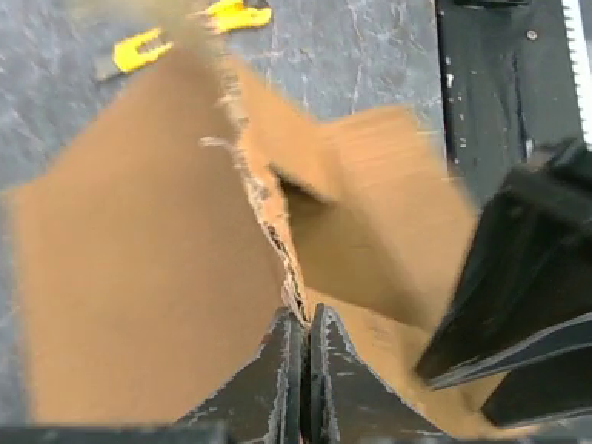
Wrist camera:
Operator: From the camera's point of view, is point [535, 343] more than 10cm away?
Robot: yep
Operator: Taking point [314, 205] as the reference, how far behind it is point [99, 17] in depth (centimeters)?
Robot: 16.9
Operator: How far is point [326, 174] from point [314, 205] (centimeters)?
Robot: 1.8
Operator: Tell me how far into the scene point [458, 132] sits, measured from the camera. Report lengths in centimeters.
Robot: 48.3
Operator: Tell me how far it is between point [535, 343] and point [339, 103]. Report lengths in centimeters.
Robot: 32.6
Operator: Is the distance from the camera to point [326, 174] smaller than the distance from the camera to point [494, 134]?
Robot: yep
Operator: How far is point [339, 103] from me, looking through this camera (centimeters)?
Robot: 48.1
